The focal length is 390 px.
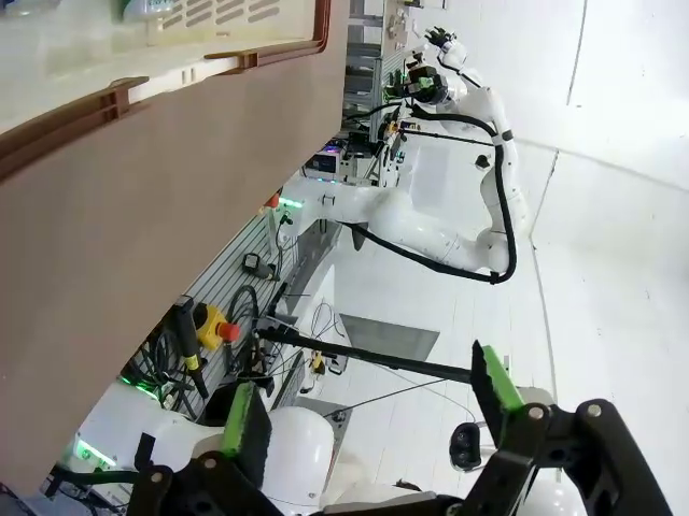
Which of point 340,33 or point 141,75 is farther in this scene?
point 340,33

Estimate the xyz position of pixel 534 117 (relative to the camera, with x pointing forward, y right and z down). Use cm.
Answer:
(400.0, 223.7, -174.2)

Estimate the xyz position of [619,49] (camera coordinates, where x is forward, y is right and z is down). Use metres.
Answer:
(3.150, 3.131, -2.457)

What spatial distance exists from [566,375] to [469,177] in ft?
7.588

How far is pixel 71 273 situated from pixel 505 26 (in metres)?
4.626

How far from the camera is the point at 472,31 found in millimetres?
3673

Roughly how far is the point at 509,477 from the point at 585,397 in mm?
3664

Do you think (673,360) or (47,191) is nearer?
(47,191)

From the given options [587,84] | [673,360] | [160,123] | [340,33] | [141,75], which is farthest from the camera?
[587,84]

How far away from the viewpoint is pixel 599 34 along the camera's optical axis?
10.354 ft

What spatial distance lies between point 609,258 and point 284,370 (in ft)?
16.559

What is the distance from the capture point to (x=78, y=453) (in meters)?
0.465

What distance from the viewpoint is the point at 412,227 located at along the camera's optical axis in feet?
3.430

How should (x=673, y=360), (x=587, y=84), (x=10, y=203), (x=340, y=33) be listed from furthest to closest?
(x=587, y=84) > (x=673, y=360) > (x=340, y=33) > (x=10, y=203)

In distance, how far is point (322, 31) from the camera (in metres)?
0.298

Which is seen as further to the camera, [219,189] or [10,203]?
[219,189]

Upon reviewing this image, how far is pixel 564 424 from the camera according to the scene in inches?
3.82

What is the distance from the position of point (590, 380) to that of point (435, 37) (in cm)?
321.3

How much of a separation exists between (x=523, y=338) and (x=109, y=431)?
369.1 cm

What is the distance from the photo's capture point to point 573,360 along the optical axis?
3.205m

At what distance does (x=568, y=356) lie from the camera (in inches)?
127.74

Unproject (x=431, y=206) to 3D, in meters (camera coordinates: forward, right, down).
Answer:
(3.049, 0.693, -0.469)

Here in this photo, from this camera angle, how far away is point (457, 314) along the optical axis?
148.90 inches
